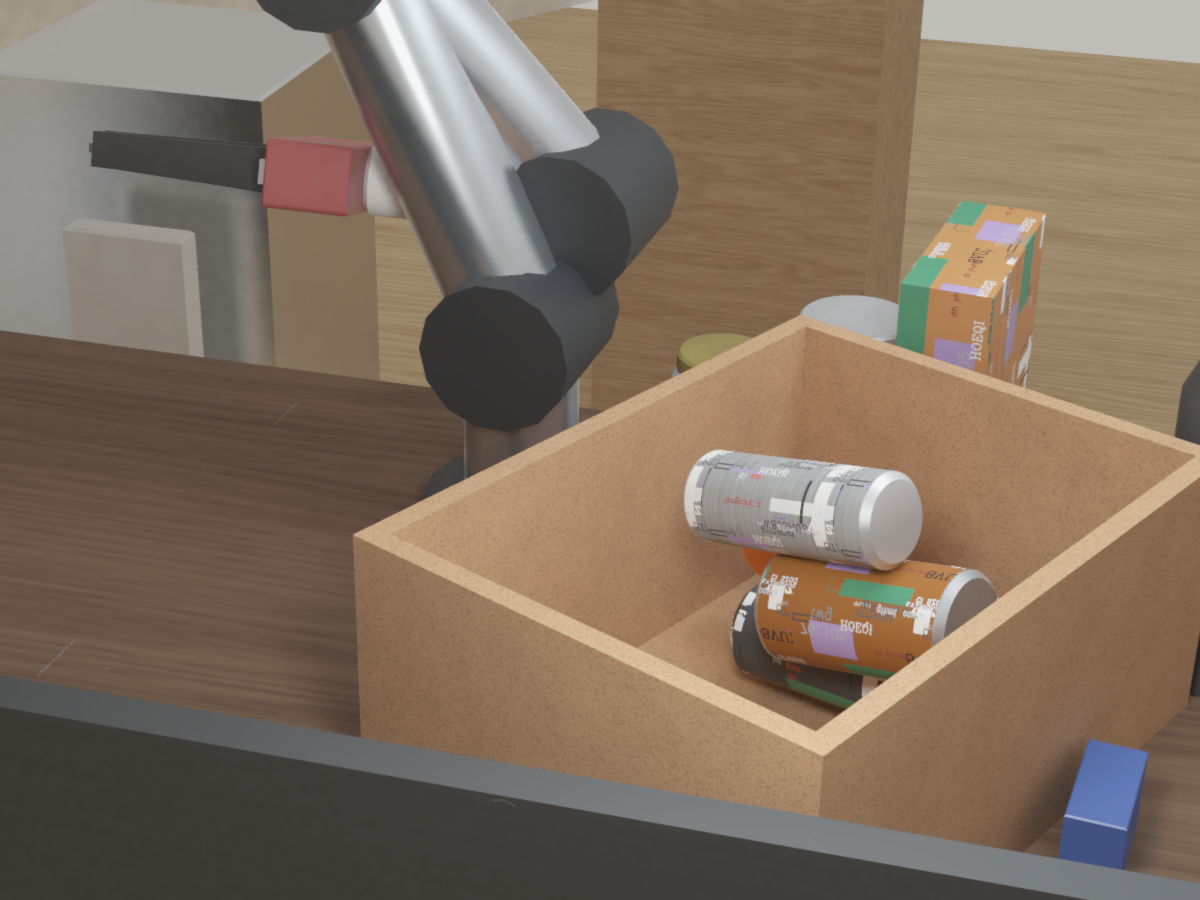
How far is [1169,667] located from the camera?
49.13 inches

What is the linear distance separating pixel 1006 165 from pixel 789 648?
3.780 metres

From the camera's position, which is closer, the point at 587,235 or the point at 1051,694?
the point at 1051,694

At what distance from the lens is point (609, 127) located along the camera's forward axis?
1421 mm

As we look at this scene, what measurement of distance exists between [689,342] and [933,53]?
14.035 ft

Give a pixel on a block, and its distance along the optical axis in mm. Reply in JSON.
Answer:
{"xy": [1104, 806], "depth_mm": 1117}

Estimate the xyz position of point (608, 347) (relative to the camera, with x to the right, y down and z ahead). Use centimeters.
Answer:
(1.4, -16.4, 342.0)

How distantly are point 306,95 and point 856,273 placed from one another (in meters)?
1.054

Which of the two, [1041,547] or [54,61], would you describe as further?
[54,61]

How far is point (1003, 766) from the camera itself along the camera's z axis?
1103 mm

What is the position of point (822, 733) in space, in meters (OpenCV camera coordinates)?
(0.100, 0.127, 0.959)

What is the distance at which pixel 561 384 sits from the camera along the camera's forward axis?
135.1 centimetres

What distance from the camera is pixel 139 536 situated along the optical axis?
1.457 meters

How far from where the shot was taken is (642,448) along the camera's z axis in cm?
127.2

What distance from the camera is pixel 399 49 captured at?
131.0 centimetres

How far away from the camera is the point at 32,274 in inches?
101.14

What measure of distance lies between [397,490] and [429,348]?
184mm

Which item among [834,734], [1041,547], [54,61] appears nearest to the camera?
[834,734]
